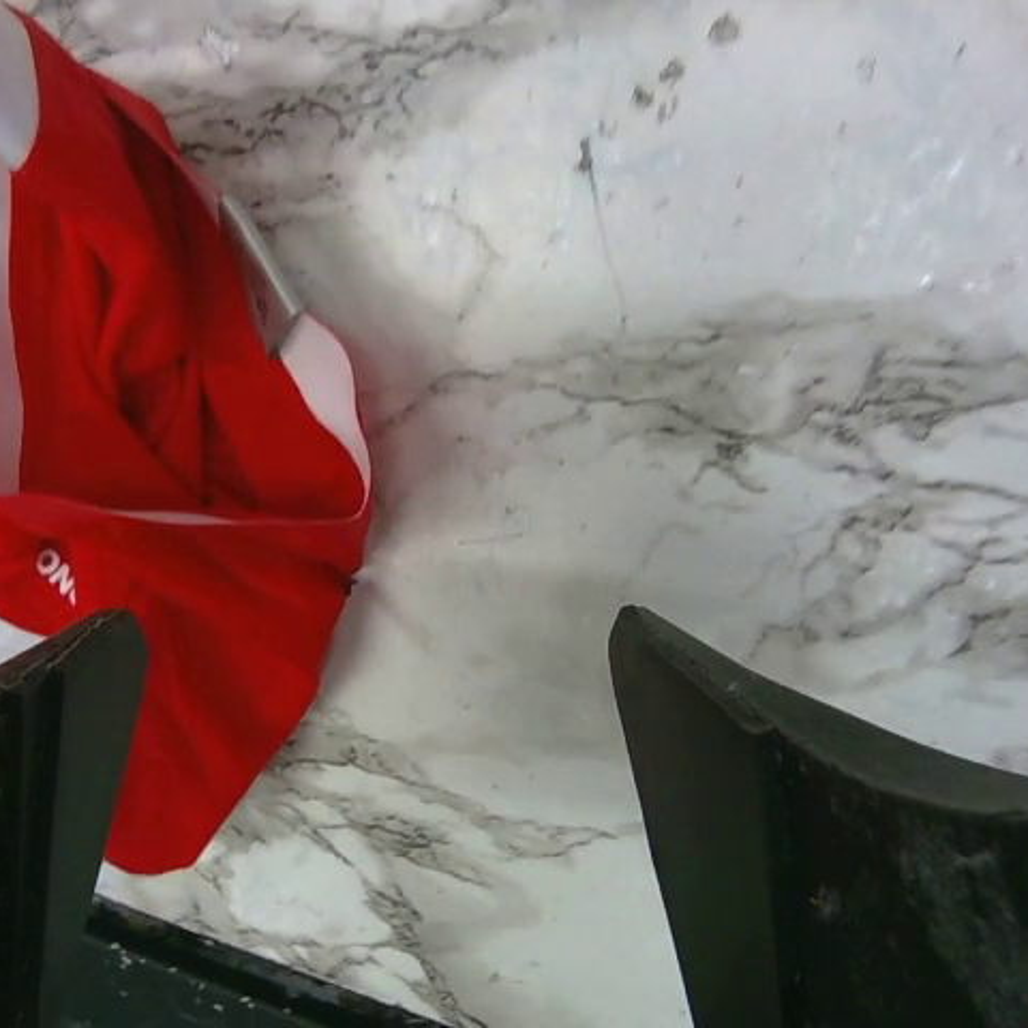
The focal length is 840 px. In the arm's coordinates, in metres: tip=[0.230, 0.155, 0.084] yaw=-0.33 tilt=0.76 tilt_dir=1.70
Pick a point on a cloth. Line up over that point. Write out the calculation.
Cloth: pixel (33, 427)
Where the gripper would land: (498, 541)
Error right in the image ≈ -0.105 m
Error up in the image ≈ 0.032 m
Image right, in the arm's axes = (cos(yaw), sin(yaw)) = (cos(-0.33), sin(-0.33)) = (0.946, -0.324)
Image up, in the arm's axes = (-sin(yaw), cos(yaw)) = (0.324, 0.946)
Move = error right · image right + error up · image up = -0.105 · (0.946, -0.324) + 0.032 · (0.324, 0.946) = (-0.089, 0.064) m
Target = tip + move = (0.230, 0.155) + (-0.089, 0.064) = (0.141, 0.219) m
Distance to move = √((-0.089)² + 0.064²) = 0.110 m
Lined up already (within 0.02 m)? 0.110 ≥ 0.02, so no
